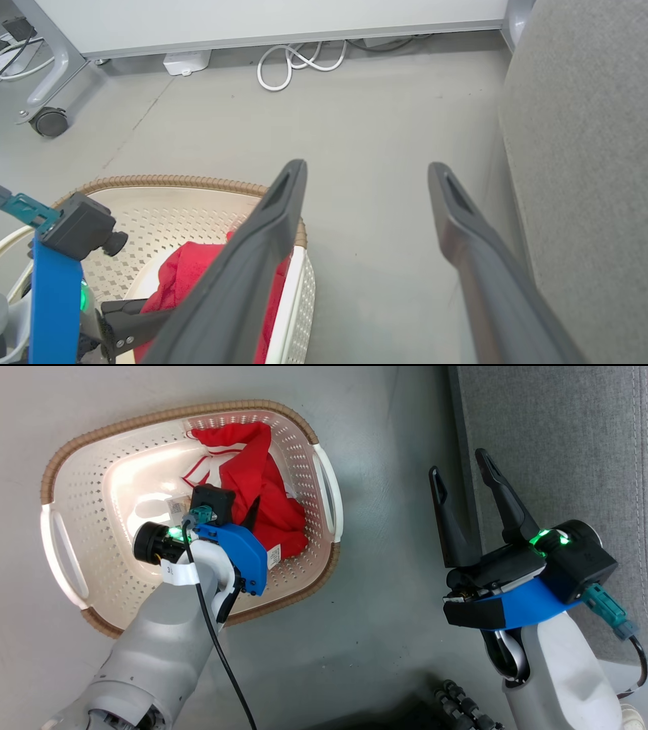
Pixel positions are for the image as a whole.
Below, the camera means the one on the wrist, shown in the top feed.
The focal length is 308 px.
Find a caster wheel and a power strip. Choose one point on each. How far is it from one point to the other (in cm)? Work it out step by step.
Caster wheel: at (47, 123), depth ~ 60.2 cm
Power strip: at (187, 63), depth ~ 69.9 cm
Difference in the image plane ~ 28.3 cm
Depth difference = 69.9 - 60.2 = 9.7 cm
Distance = sqrt(difference in the image plane**2 + depth difference**2) = sqrt(28.3**2 + 9.7**2) = 29.9 cm
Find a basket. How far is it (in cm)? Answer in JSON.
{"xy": [176, 182], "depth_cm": 31.6}
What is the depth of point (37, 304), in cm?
15.2
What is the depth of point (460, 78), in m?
0.613
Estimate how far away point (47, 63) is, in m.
0.837
